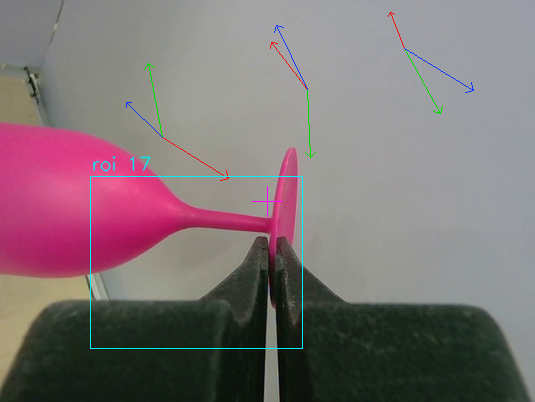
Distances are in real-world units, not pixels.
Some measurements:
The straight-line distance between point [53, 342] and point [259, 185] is 288 mm.
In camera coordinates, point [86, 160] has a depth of 147 mm.
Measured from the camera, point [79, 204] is 141 mm away.
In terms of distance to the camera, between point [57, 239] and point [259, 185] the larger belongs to point [259, 185].
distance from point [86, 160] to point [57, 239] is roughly 37 mm
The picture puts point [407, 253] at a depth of 237 mm.
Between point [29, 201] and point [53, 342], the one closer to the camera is point [53, 342].
